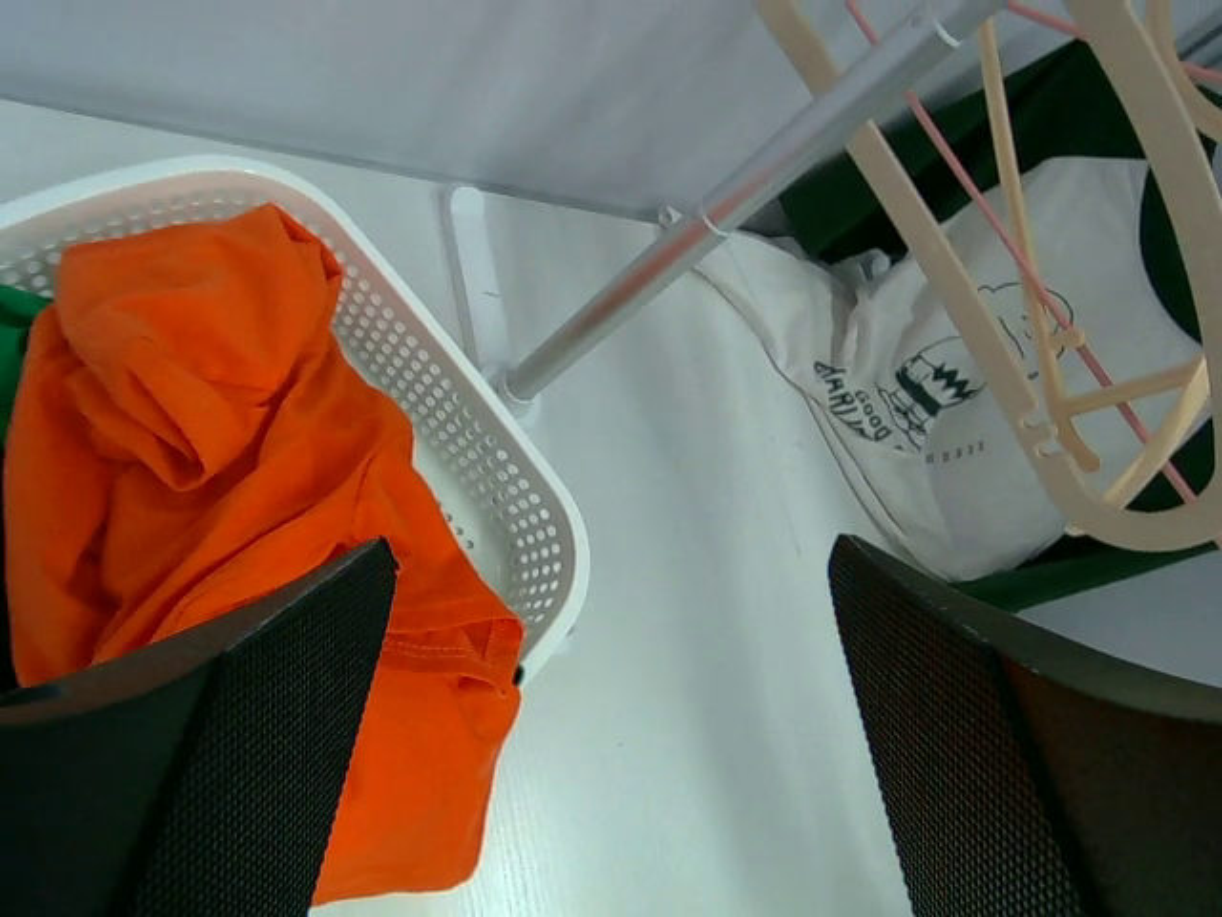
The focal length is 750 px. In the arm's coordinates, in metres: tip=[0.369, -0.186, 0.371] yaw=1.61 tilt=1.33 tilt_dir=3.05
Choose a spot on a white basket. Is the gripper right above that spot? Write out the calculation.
White basket: pixel (501, 449)
Where the gripper would land: (326, 713)
Offset right in the picture ≈ 0.075 m
Offset up in the picture ≈ 0.160 m
Picture right, in the arm's axes = (cos(yaw), sin(yaw)) = (cos(1.61), sin(1.61)) = (-0.039, 0.999)
Picture up, in the arm's axes = (-sin(yaw), cos(yaw)) = (-0.999, -0.039)
Move = offset right * picture right + offset up * picture up = 0.075 * (-0.039, 0.999) + 0.160 * (-0.999, -0.039) = (-0.163, 0.069) m
New position = tip + move = (0.369, -0.186) + (-0.163, 0.069) = (0.206, -0.117) m
Distance to move = sqrt((-0.163)^2 + 0.069^2) = 0.177 m
Lined up (within 0.02 m)? 0.177 >= 0.02, so no
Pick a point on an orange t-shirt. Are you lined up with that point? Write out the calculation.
Orange t-shirt: pixel (184, 413)
Where the gripper would land: (326, 713)
Offset right in the picture ≈ -0.097 m
Offset up in the picture ≈ 0.106 m
Picture right, in the arm's axes = (cos(yaw), sin(yaw)) = (cos(1.61), sin(1.61)) = (-0.039, 0.999)
Picture up, in the arm's axes = (-sin(yaw), cos(yaw)) = (-0.999, -0.039)
Move = offset right * picture right + offset up * picture up = -0.097 * (-0.039, 0.999) + 0.106 * (-0.999, -0.039) = (-0.102, -0.101) m
New position = tip + move = (0.369, -0.186) + (-0.102, -0.101) = (0.267, -0.287) m
Distance to move = sqrt((-0.102)^2 + (-0.101)^2) = 0.144 m
Lined up (within 0.02 m)? 0.144 >= 0.02, so no
